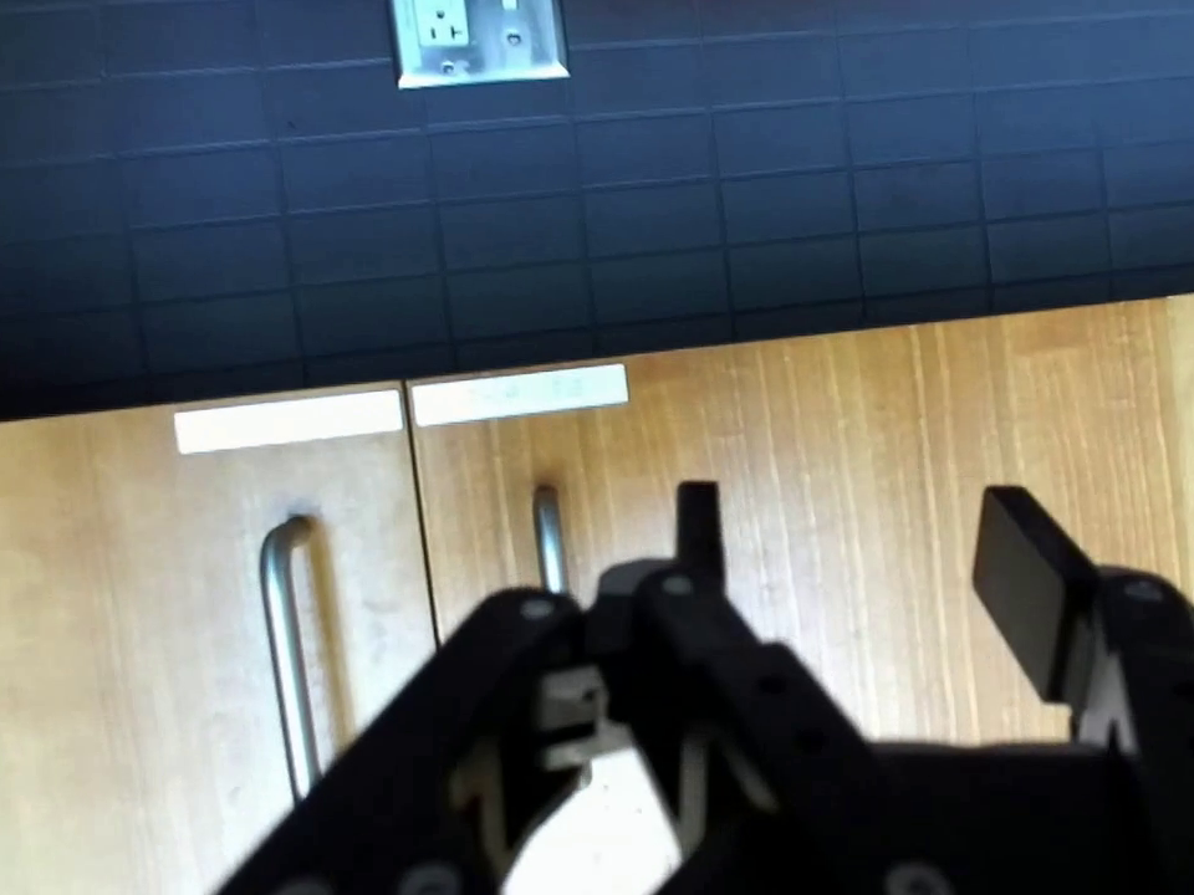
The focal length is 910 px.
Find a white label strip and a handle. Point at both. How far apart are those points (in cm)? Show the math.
White label strip: pixel (561, 389), depth ≈ 33.3 cm
Handle: pixel (290, 532), depth ≈ 31.3 cm
Gap in the image plane ≈ 10.3 cm
Depth gap = 33.3 - 31.3 = 2.0 cm
Straight-line distance = sqrt(gap in the image plane^2 + depth gap^2) = sqrt(10.3^2 + 2.0^2) = 10.5 cm
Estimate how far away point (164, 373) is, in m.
0.612
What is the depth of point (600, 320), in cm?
65.0
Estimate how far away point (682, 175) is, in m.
0.647
